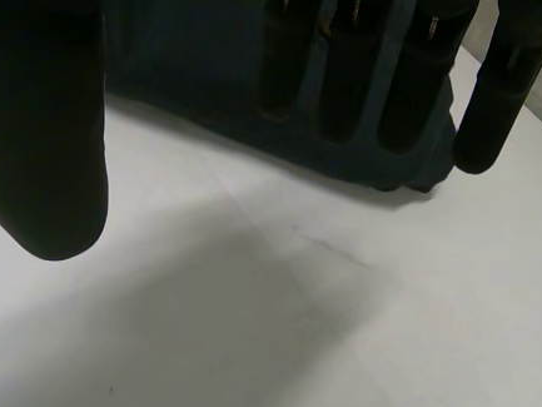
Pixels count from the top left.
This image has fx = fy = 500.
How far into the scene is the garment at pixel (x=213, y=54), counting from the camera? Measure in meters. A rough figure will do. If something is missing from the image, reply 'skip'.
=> 0.26 metres
